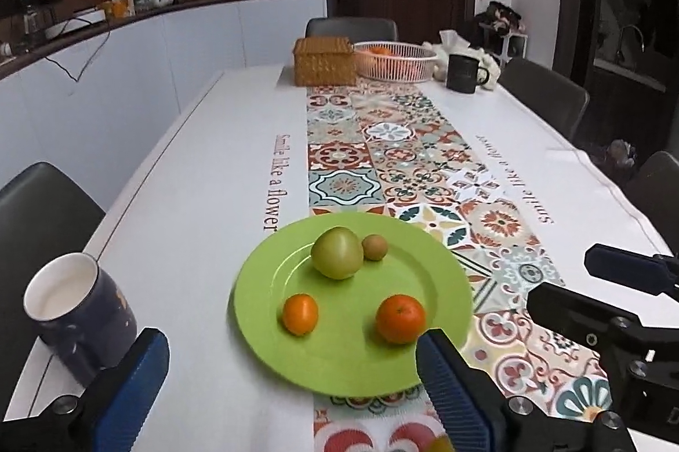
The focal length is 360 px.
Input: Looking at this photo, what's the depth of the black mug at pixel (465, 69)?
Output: 77.5 cm
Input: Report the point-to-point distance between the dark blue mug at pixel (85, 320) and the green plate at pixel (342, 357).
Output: 20.8 cm
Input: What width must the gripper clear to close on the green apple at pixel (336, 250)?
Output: 4.8 cm
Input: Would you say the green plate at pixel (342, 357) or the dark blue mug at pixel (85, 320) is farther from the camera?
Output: the green plate
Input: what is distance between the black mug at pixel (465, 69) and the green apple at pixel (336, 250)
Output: 75.7 cm
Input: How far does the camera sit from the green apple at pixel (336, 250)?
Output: 32.3 cm
